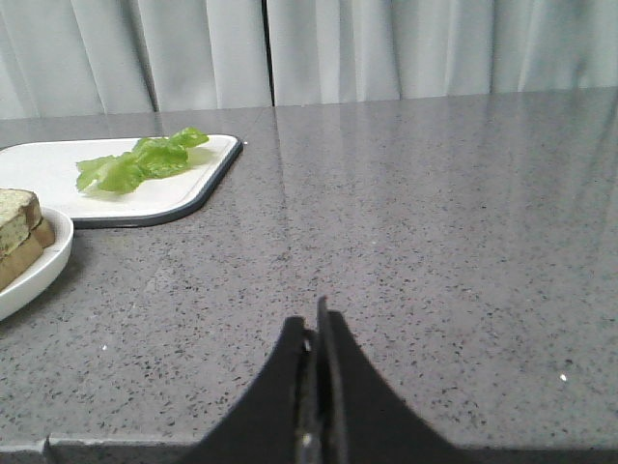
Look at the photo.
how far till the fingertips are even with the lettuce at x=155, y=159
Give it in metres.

0.369

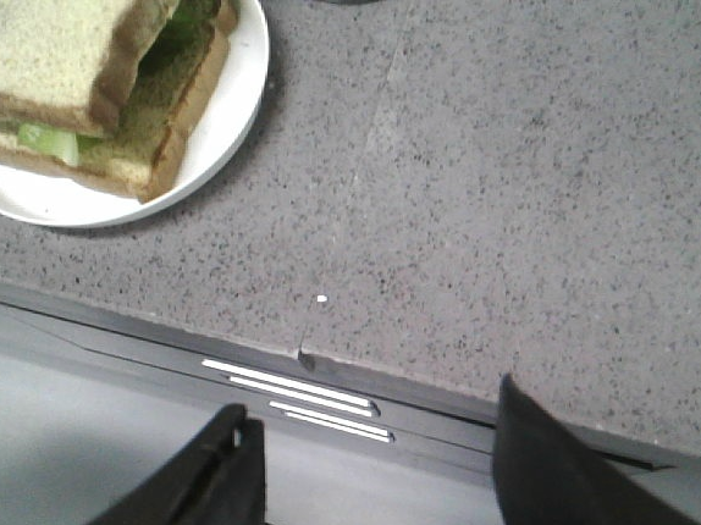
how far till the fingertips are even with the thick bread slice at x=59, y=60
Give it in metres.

0.184

